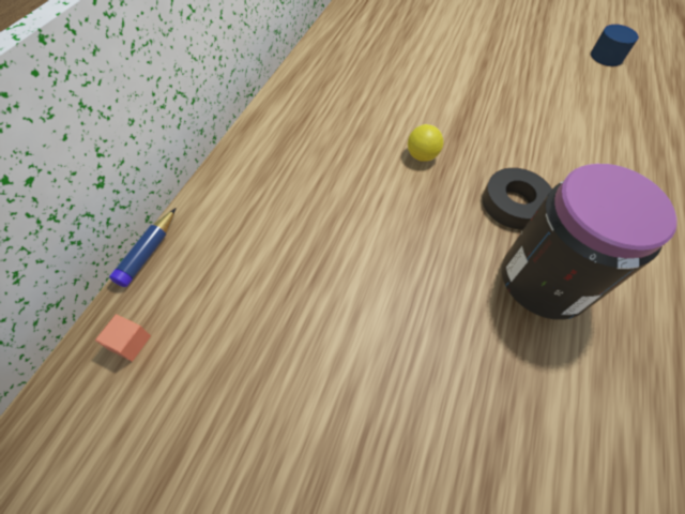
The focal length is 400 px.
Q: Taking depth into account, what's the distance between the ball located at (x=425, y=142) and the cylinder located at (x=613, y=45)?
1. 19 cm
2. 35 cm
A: 2
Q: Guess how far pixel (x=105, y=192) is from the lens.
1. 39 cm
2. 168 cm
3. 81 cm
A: 1
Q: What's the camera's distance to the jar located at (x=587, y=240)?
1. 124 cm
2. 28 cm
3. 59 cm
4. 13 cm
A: 2
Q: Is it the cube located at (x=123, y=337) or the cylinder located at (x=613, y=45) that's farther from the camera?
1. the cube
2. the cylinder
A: 2
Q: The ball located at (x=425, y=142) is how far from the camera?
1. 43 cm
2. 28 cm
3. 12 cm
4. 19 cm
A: 1
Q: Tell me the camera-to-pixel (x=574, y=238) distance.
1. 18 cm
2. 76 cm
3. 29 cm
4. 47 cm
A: 3
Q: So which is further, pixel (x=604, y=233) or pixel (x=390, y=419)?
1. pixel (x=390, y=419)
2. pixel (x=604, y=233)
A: 1
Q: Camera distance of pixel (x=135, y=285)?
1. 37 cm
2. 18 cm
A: 1
